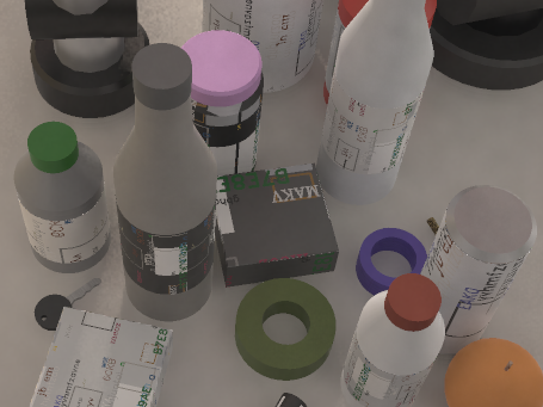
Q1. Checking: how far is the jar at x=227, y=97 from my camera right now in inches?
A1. Close to 25.7 inches.

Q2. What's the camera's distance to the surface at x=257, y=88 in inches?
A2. About 26.6 inches from the camera.

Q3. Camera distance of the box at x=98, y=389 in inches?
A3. Around 24.9 inches.

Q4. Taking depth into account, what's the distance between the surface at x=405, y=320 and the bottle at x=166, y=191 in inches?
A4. Approximately 5.9 inches.

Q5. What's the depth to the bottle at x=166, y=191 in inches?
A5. It's about 22.2 inches away.

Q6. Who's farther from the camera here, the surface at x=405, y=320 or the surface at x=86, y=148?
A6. Probably the surface at x=86, y=148.

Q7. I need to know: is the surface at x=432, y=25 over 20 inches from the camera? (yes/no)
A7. Yes.

